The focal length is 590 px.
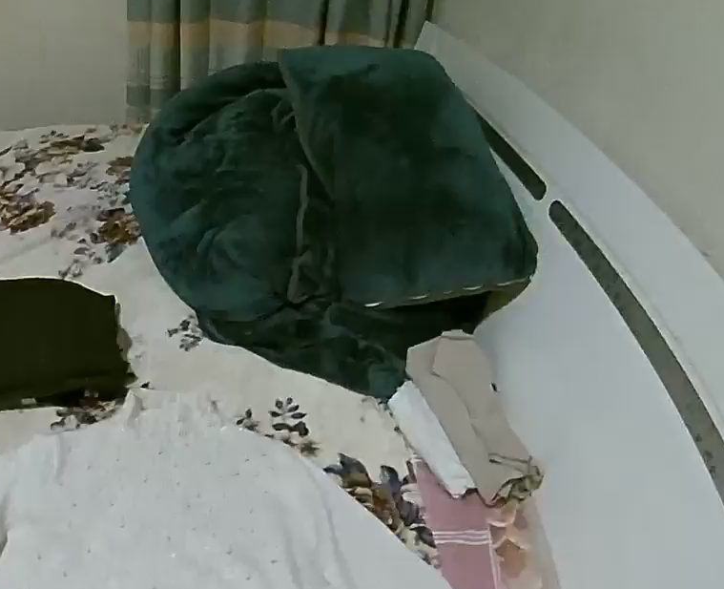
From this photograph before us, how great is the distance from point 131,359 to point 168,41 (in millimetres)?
1358

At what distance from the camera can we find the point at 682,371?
84.6cm

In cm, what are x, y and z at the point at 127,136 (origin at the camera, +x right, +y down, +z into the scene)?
(-75.7, -57.6, 185.4)

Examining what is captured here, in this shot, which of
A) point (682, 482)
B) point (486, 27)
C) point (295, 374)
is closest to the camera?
point (682, 482)

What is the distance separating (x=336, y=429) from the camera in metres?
1.078

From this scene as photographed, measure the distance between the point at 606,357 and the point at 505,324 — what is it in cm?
36.2

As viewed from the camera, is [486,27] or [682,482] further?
[486,27]

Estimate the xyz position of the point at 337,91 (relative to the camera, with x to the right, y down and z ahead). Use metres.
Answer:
(-0.037, -0.495, 1.369)

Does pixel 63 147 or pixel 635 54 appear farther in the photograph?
pixel 63 147

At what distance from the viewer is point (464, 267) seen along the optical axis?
1262 mm

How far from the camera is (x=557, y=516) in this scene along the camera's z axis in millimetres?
1040

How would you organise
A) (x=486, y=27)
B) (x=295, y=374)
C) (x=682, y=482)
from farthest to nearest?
(x=486, y=27) > (x=295, y=374) > (x=682, y=482)

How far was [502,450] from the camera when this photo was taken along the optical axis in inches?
43.52

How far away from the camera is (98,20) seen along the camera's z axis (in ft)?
6.370

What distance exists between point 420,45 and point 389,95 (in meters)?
0.867

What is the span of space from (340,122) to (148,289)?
584mm

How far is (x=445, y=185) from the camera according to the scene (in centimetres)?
128.4

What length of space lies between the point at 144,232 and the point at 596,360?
1.023 metres

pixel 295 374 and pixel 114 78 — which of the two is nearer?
pixel 295 374

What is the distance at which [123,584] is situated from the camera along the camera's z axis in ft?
2.218

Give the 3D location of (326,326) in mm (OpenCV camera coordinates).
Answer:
(-74, 68, 1227)

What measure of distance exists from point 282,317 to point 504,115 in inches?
33.59

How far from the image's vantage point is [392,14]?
2.022 meters
